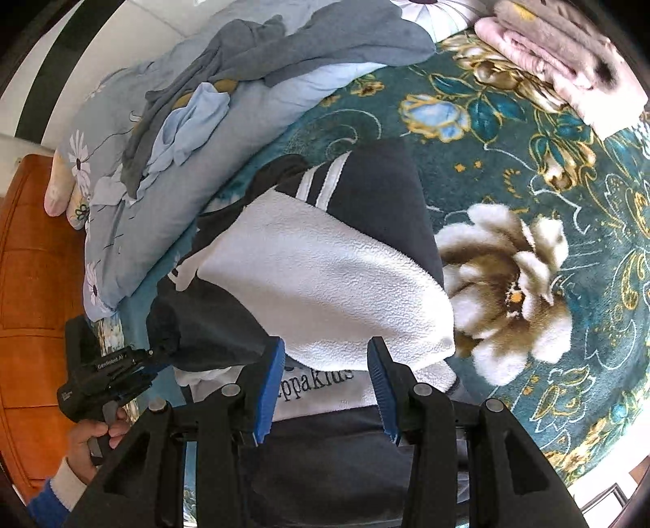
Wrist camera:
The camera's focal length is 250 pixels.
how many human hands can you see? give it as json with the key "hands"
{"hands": 1}
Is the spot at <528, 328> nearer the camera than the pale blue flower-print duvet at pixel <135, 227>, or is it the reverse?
The spot at <528, 328>.
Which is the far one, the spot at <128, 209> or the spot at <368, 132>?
The spot at <128, 209>.
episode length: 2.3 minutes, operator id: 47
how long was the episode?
the episode was 2.3 minutes long.
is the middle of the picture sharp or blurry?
pretty sharp
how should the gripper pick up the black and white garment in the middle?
pinch a fold of the fabric gently and lift it slowly so it doesn't snag or drag the bedding along.
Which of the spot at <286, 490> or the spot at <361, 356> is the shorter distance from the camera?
The spot at <361, 356>.
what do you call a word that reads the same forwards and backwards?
it's called a palindrome.
